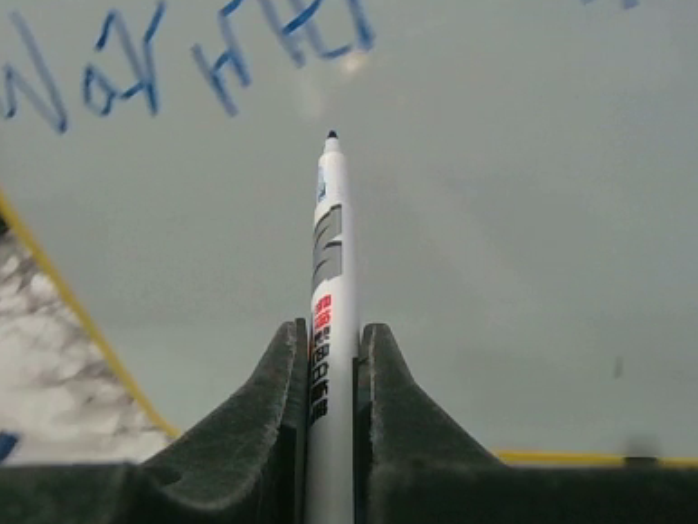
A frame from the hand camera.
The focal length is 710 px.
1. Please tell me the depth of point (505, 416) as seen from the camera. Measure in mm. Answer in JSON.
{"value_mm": 292}
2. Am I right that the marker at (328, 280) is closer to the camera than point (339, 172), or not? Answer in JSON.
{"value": true}
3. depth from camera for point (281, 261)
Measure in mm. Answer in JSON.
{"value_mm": 279}
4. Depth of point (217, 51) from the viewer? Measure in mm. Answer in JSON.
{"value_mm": 228}
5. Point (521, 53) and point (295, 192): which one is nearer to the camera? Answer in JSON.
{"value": "point (521, 53)"}
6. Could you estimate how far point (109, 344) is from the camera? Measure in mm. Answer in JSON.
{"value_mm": 355}
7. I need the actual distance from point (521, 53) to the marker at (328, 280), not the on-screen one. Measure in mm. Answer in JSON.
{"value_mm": 91}
